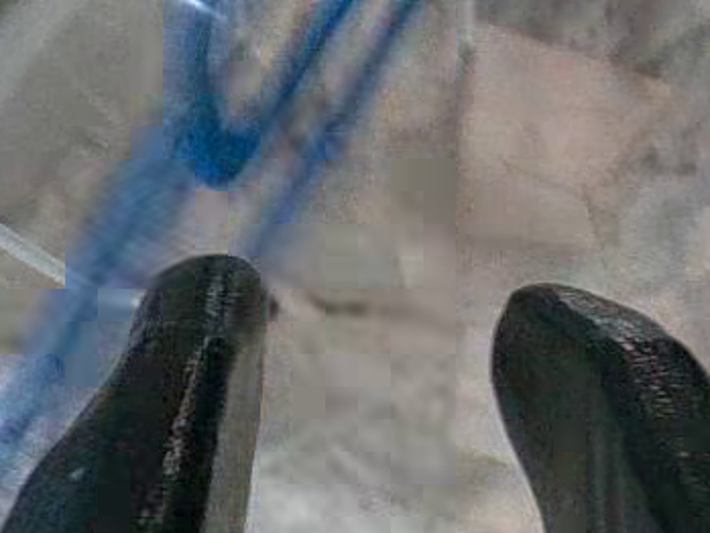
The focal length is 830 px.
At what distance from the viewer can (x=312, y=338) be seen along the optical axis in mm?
1010

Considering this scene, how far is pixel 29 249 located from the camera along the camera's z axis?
0.946m

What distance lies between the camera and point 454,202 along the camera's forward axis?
1067 millimetres

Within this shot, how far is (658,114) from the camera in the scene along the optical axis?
105.7 cm

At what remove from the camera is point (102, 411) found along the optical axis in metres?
0.067

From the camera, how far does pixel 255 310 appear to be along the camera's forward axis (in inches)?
3.51

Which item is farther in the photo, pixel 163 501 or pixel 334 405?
pixel 334 405

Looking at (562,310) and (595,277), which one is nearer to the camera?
(562,310)

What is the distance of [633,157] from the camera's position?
3.390 ft

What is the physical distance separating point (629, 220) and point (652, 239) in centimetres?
3.6

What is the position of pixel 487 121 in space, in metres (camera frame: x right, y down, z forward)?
(0.178, -0.197, 1.127)

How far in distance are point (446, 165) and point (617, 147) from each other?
0.216 m

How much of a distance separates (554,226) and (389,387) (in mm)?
281

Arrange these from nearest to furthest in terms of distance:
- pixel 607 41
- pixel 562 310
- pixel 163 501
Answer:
pixel 163 501 → pixel 562 310 → pixel 607 41

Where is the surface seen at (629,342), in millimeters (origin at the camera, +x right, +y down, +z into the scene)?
(26, 7, 78)

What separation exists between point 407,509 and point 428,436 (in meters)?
0.082

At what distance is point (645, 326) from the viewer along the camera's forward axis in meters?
0.081

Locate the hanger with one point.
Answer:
(267, 74)
